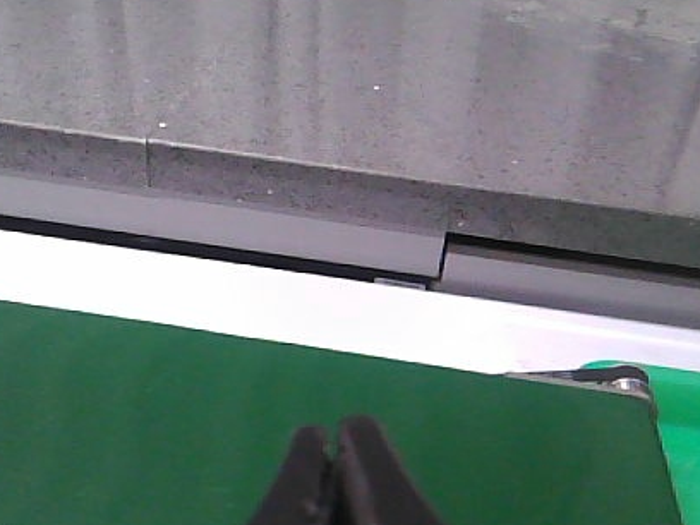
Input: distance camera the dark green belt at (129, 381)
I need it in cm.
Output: 41.6
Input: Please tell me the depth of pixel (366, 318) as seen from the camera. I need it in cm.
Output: 58.6
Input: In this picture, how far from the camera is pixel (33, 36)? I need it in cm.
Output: 73.1
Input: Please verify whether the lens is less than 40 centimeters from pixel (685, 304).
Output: no
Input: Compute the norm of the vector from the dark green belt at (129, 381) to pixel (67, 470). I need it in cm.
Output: 5.9
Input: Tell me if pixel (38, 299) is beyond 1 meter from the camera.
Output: no
